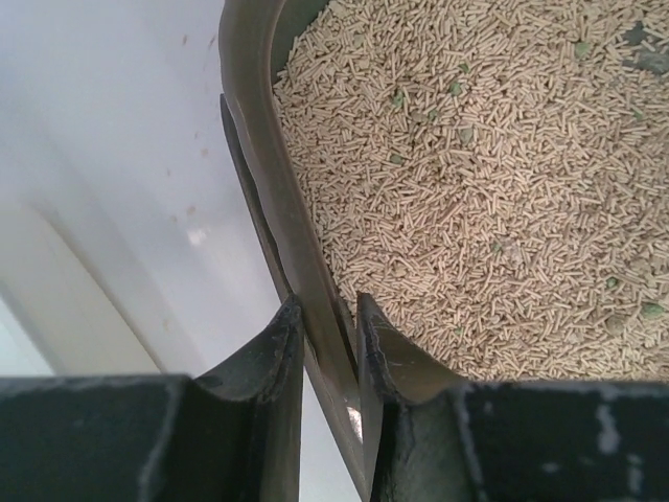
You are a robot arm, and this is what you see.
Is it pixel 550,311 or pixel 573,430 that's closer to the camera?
pixel 573,430
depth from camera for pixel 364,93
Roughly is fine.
20 cm
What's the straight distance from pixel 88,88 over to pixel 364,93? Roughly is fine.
17 cm
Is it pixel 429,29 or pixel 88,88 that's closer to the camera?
pixel 429,29
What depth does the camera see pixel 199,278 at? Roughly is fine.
24 cm
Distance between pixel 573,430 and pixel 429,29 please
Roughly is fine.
19 cm
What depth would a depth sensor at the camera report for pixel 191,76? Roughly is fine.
23 cm
